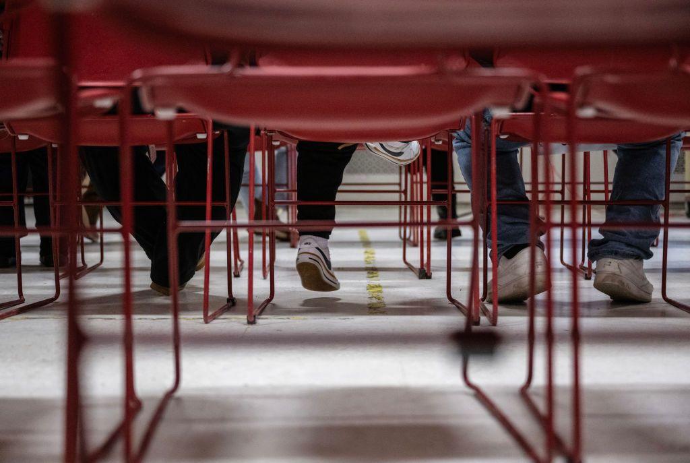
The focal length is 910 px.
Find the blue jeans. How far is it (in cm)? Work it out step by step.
Position in the image: (626, 185)
Edges: (467, 183), (662, 198)
Span in the image = sqrt((662 - 467)**2 + (198 - 183)**2) = 196 px
Physical span ~ 42.4 cm
Depth = focal length * physical span / span in the image = 910 * 42.4 / 196 = 196.9 cm
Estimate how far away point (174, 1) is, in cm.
115.6
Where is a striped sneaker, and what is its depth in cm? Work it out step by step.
Position in the image: (315, 264)
Edges: (306, 234), (323, 290)
Span in the image = sqrt((323 - 306)**2 + (290 - 234)**2) = 59 px
Physical span ~ 12.6 cm
Depth = focal length * physical span / span in the image = 910 * 12.6 / 59 = 194.3 cm
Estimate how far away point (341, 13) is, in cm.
118.4
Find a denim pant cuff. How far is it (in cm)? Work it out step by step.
Position in the image: (612, 255)
Edges: (587, 255), (641, 256)
Span in the image = sqrt((641 - 587)**2 + (256 - 255)**2) = 54 px
Physical span ~ 11.8 cm
Depth = focal length * physical span / span in the image = 910 * 11.8 / 54 = 198.9 cm
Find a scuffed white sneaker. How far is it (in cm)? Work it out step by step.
Position in the image: (519, 277)
Edges: (487, 301), (546, 256)
Span in the image = sqrt((546 - 487)**2 + (301 - 256)**2) = 74 px
Physical span ~ 15.8 cm
Depth = focal length * physical span / span in the image = 910 * 15.8 / 74 = 194.3 cm
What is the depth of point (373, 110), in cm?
127.5
